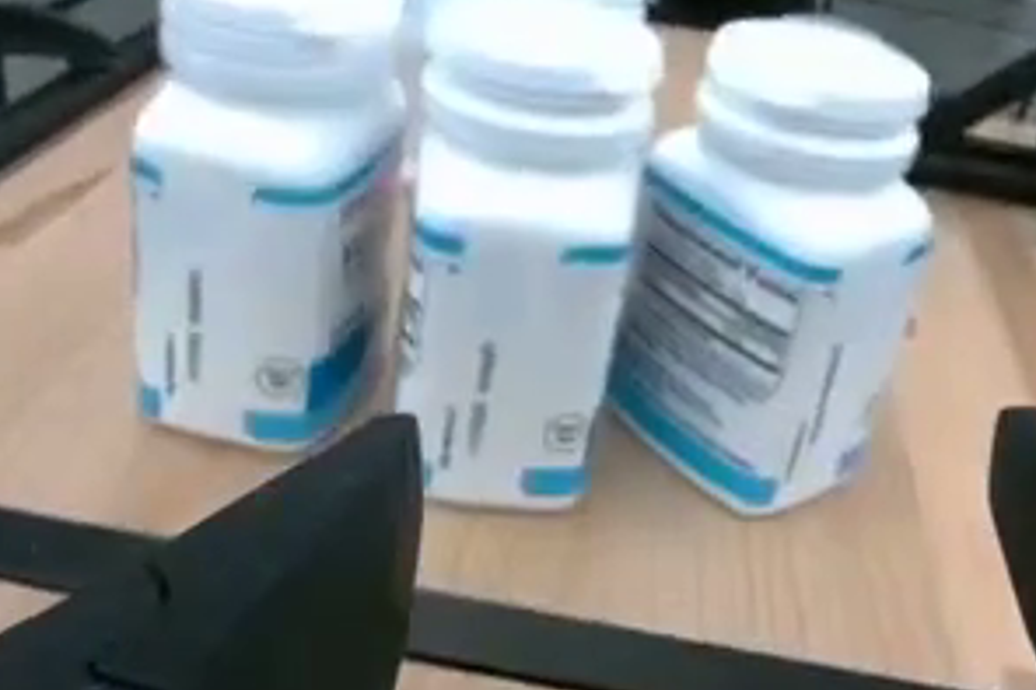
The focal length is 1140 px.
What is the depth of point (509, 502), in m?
0.204
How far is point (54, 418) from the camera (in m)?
0.210
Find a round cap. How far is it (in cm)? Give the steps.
Location: (806, 68)
Opposite edges: (708, 77), (925, 77)
Size in pixels = 925 - 708 = 217 px
Actual size ~ 3.9 cm
Depth = focal length * actual size / size in pixels = 1140 * 3.9 / 217 = 20.5 cm
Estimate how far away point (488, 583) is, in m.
0.190
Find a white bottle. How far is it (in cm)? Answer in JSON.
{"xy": [789, 225], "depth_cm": 19.1}
